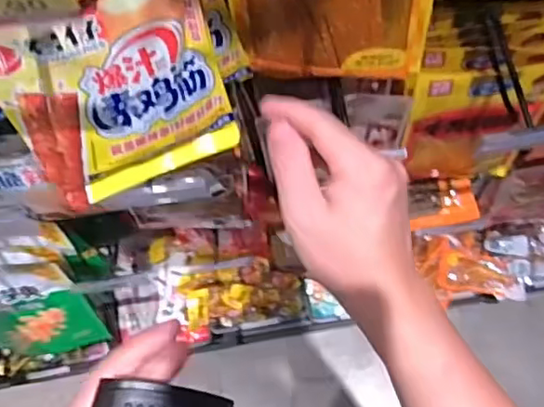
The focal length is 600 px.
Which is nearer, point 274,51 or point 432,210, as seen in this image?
point 274,51

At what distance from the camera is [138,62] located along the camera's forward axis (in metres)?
0.453

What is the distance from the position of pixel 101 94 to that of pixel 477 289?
102.9cm

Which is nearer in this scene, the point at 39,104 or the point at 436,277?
the point at 39,104

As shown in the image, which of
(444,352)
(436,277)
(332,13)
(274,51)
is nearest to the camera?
(444,352)

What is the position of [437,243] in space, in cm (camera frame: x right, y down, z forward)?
(37.2, 8.9, 132.1)

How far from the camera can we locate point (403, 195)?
1.187 ft

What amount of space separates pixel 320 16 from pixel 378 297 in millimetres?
254

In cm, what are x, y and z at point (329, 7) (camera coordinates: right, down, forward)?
(4.8, -16.1, 48.3)

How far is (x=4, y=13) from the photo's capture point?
295mm

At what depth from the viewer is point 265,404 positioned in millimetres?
1464

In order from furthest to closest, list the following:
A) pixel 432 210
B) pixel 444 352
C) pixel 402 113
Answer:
pixel 432 210, pixel 402 113, pixel 444 352

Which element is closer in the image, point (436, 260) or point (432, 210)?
point (432, 210)

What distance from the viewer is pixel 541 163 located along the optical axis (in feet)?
2.993

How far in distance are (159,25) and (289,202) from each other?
18.0cm

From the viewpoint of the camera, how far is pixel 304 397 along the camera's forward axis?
1.444m

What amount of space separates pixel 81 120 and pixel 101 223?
0.684m

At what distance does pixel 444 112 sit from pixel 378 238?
37.3 cm

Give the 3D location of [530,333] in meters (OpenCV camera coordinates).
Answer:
(0.718, 0.358, 1.622)

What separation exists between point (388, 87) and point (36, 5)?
51.3 centimetres

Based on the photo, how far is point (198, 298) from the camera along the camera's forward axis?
126.2 cm

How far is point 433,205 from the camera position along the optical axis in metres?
0.894

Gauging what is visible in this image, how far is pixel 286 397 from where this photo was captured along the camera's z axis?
1.455 m
